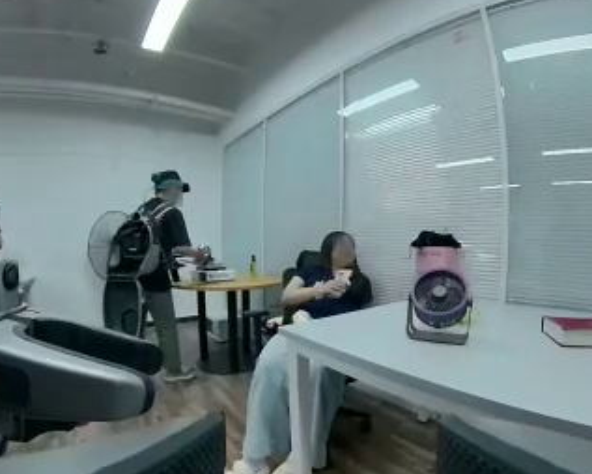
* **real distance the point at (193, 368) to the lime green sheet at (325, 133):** Not in the image.
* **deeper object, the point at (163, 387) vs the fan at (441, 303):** The point at (163, 387).
